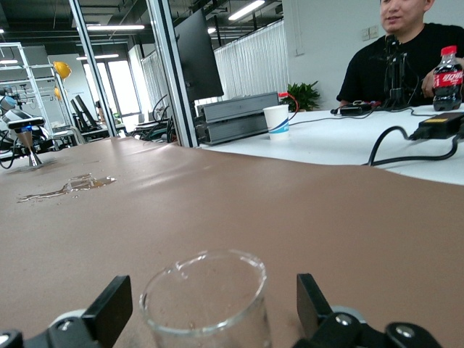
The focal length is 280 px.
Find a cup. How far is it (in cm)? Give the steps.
Position in the image: (276, 115)
Edge pixels: (267, 124), (288, 121)
Size in pixels = sqrt((288 - 267)^2 + (124 - 121)^2) = 21 px
Real size: about 5.5 cm
Distance from the camera = focal length * real size / size in pixels = 280 * 5.5 / 21 = 73.3 cm
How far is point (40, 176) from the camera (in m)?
0.793
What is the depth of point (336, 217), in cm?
26.2
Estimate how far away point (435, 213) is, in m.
0.235
